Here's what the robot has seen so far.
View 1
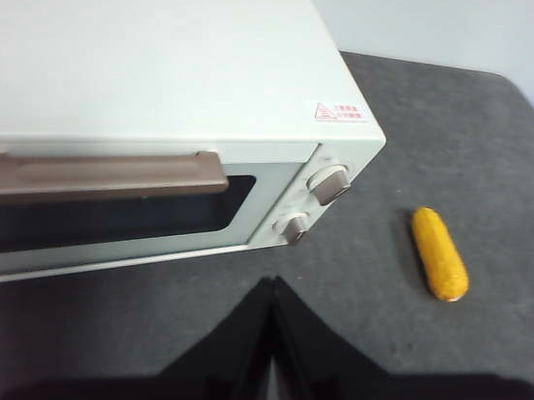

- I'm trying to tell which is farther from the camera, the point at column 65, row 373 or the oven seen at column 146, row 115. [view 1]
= point at column 65, row 373
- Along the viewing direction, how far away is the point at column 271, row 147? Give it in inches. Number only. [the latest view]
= 12.3
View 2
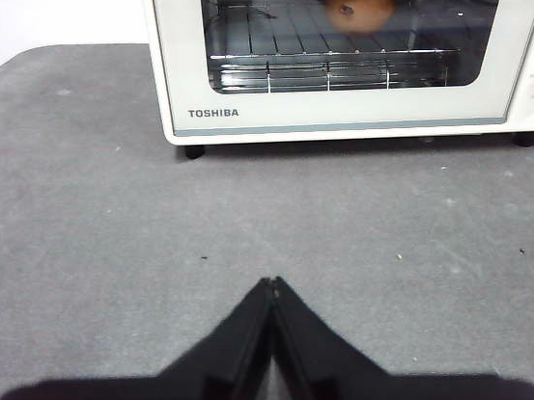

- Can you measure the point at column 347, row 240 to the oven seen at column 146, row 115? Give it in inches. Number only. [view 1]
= 13.6
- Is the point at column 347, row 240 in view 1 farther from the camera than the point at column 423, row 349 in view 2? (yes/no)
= Yes
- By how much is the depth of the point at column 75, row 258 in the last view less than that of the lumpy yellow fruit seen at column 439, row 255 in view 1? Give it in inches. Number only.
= 9.7
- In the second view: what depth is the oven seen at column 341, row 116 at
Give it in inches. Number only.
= 14.8
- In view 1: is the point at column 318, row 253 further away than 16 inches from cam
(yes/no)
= Yes
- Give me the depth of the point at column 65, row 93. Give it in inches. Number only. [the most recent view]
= 21.7
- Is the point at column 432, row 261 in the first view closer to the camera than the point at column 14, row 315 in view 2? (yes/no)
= No
